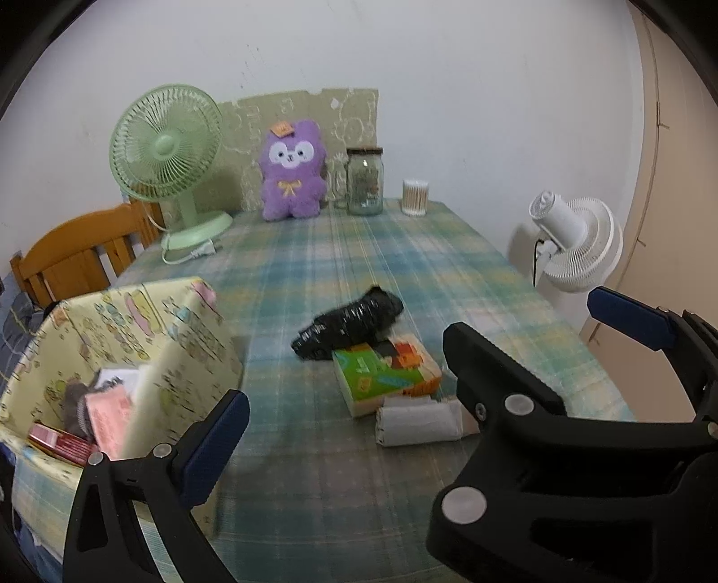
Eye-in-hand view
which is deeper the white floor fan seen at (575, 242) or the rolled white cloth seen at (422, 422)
the white floor fan
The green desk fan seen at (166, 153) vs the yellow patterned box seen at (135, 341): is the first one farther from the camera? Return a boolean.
true
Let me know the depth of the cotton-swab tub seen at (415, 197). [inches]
20.4 in
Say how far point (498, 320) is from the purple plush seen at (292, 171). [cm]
44.5 cm
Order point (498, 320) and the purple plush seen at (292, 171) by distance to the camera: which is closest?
point (498, 320)
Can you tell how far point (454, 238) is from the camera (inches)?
17.8 in
